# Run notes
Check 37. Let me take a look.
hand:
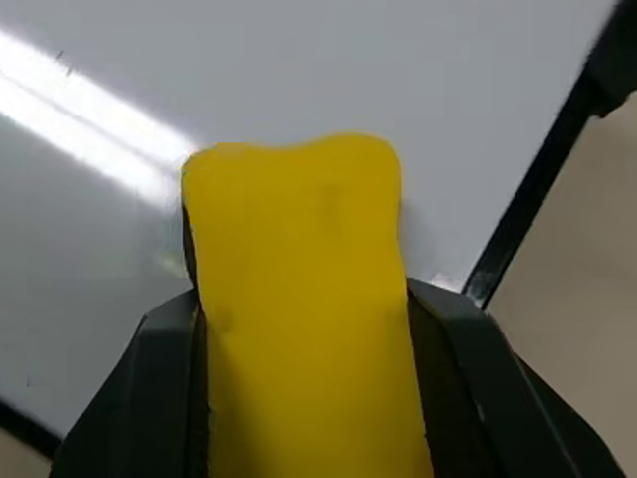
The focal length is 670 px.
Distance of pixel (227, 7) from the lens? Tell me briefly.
It's about 12.4 centimetres away.

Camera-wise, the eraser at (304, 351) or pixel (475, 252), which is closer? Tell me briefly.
It's the eraser at (304, 351).

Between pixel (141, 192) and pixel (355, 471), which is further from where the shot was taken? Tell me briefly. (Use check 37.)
That would be pixel (141, 192).

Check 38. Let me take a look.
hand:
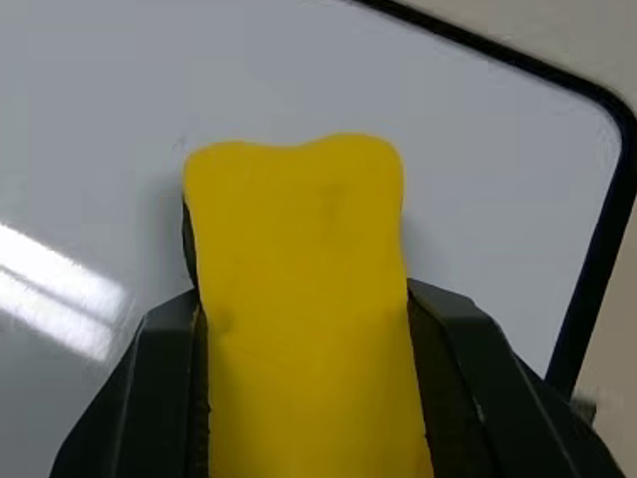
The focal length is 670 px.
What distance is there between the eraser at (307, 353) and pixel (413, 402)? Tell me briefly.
Roughly 1.5 centimetres.

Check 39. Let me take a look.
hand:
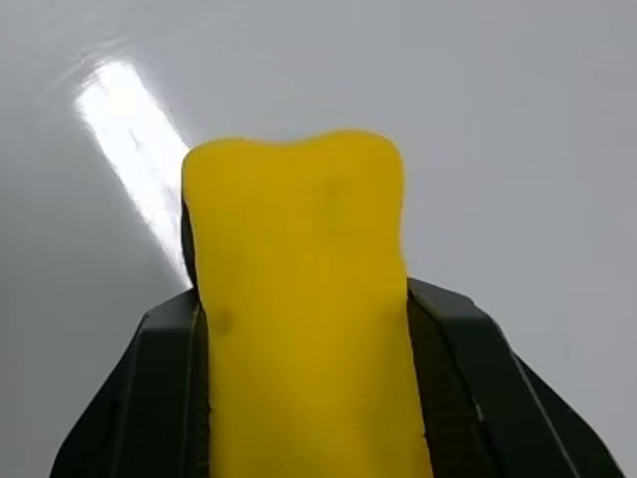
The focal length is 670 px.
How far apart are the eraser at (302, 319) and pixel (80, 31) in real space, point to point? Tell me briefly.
Roughly 9.7 centimetres in a straight line.

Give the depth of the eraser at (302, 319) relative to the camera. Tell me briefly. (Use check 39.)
About 8.7 centimetres from the camera.

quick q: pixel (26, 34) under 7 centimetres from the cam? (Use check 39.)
No.

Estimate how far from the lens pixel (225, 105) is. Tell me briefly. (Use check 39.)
I'd estimate 14.6 centimetres.

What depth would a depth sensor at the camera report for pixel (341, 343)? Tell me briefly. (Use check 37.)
It's about 9.1 centimetres away.

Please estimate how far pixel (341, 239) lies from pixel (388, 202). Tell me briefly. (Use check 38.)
roughly 1.0 centimetres

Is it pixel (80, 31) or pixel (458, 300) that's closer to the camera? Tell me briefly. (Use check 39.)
That would be pixel (458, 300).

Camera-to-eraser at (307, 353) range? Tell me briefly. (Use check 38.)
Close to 9.2 centimetres.

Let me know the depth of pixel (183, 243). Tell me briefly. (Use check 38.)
It's 11.5 centimetres away.

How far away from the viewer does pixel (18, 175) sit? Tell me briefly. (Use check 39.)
Estimated at 13.2 centimetres.

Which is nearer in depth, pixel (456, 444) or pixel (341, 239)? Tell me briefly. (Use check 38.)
Pixel (456, 444) sits closer.

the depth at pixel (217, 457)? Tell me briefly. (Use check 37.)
It's roughly 8.3 centimetres from the lens.

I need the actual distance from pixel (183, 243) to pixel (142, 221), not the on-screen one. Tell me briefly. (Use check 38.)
That's roughly 0.8 centimetres.

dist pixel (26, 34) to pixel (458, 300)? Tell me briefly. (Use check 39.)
They're about 11.2 centimetres apart.

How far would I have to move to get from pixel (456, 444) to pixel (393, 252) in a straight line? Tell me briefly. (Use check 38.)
Best guess: 3.2 centimetres.

